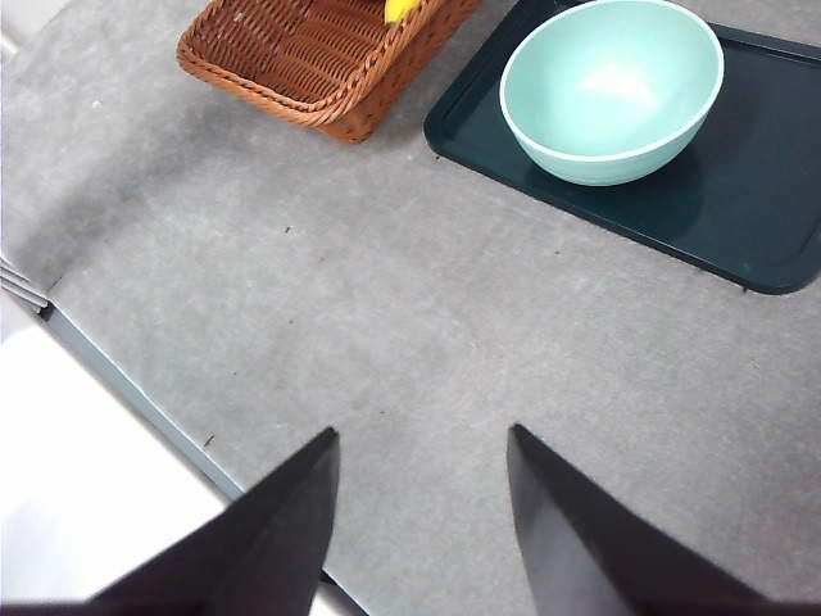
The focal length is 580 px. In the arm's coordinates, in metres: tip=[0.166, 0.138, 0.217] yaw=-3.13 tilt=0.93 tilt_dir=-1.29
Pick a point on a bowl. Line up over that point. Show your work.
Bowl: pixel (611, 86)
Going straight down, the gripper lands at: (553, 554)
Offset right in the image ≈ 0.070 m
Offset up in the image ≈ 0.281 m
Image right, in the arm's axes = (cos(yaw), sin(yaw)) = (cos(-3.13), sin(-3.13)) = (-1.000, -0.012)
Image up, in the arm's axes = (-sin(yaw), cos(yaw)) = (0.012, -1.000)
Move = offset right · image right + offset up · image up = 0.070 · (-1.000, -0.012) + 0.281 · (0.012, -1.000) = (-0.067, -0.282) m
New position = tip + move = (0.166, 0.138) + (-0.067, -0.282) = (0.099, -0.144) m
Length of the move = √((-0.067)² + (-0.282)²) = 0.290 m
Lined up before the move (within 0.02 m)? 0.290 ≥ 0.02, so no
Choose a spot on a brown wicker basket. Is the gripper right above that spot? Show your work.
Brown wicker basket: pixel (323, 64)
Going straight down, the gripper lands at: (553, 554)
Offset right in the image ≈ -0.145 m
Offset up in the image ≈ 0.377 m
Image right, in the arm's axes = (cos(yaw), sin(yaw)) = (cos(-3.13), sin(-3.13)) = (-1.000, -0.012)
Image up, in the arm's axes = (-sin(yaw), cos(yaw)) = (0.012, -1.000)
Move = offset right · image right + offset up · image up = -0.145 · (-1.000, -0.012) + 0.377 · (0.012, -1.000) = (0.150, -0.375) m
New position = tip + move = (0.166, 0.138) + (0.150, -0.375) = (0.316, -0.237) m
Length of the move = √(0.150² + (-0.375)²) = 0.404 m
Lined up (within 0.02 m)? 0.404 ≥ 0.02, so no
